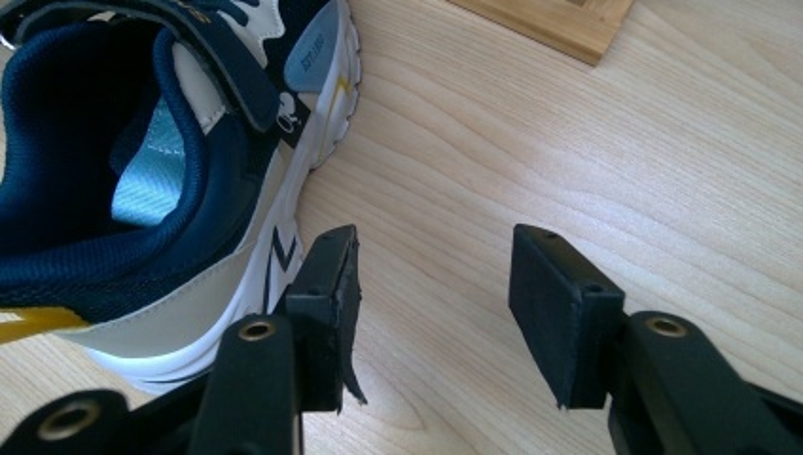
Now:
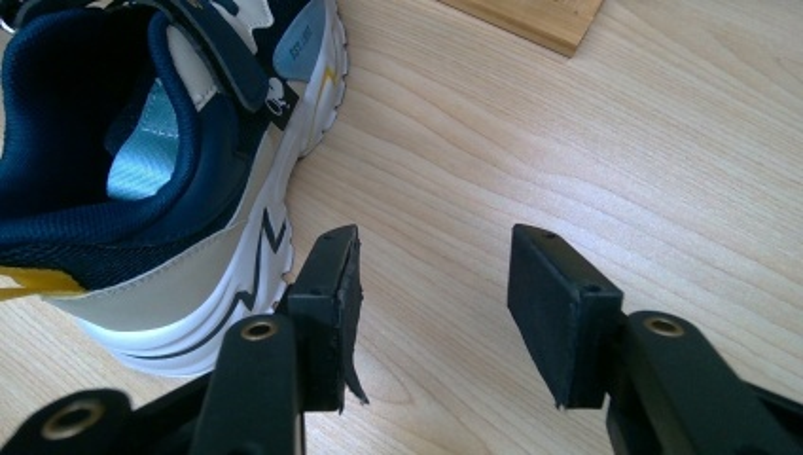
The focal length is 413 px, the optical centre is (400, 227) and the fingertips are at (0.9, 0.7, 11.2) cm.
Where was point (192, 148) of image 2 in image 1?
[199, 174]
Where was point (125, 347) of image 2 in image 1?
[135, 373]
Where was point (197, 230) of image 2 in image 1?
[205, 258]
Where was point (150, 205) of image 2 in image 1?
[155, 236]
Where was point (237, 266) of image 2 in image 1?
[246, 289]
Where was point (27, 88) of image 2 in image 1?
[27, 107]
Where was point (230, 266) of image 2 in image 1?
[238, 290]
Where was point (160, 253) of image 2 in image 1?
[165, 284]
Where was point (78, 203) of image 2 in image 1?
[80, 237]
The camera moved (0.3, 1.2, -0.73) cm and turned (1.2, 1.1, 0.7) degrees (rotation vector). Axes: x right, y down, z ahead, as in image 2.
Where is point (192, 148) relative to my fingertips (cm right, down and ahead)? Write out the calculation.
Same point in image 1: (199, 174)
Lens distortion: small
Corrected for the turn = (199, 174) rotated by (-1.2, -1.1, -0.7) degrees = (189, 185)
Parallax in y = 185 - 148 = 37 px
Pixels from centre = 185 - 227 = -42 px
Depth = (focal length · move down - pixels from centre · move ahead) / parallax = (413 · 1.2 - (-42) · (-0.73)) / 37 = (495.6 - 30.66) / 37 = 464.94 / 37 = 12.6 cm
Right of the camera = (x - centre x) · depth / focal length = (192 - 400) · 12.6 / 413 = -6.3 cm
Down from the camera = (y - centre y) · depth / focal length = (148 - 227) · 12.6 / 413 = -2.4 cm
From the fingertips = (right, down, depth) - fingertips = (-6.3, -2.4, 12.6) - (0.9, 0.7, 11.2) = (-7.2, -3.1, 1.4) cm
Would the fingertips close on that exact spot? no
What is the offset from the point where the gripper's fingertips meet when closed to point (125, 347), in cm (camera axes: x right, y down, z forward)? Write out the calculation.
Same point in image 1: (135, 373)
Lens distortion: small
Corrected for the turn = (135, 373) rotated by (-1.2, -1.1, -0.7) degrees = (123, 388)
Parallax in y = 388 - 347 = 41 px
Pixels from centre = 388 - 227 = 161 px
Depth = (focal length · move down - pixels from centre · move ahead) / parallax = (413 · 1.2 - 161 · (-0.73)) / 41 = (495.6 - (-117.53)) / 41 = 613.13 / 41 = 15.0 cm
Right of the camera = (x - centre x) · depth / focal length = (125 - 400) · 15.0 / 413 = -10.0 cm
Down from the camera = (y - centre y) · depth / focal length = (347 - 227) · 15.0 / 413 = 4.4 cm
From the fingertips = (right, down, depth) - fingertips = (-10.0, 4.4, 15.0) - (0.9, 0.7, 11.2) = (-10.9, 3.7, 3.8) cm
Would the fingertips close on that exact spot? no
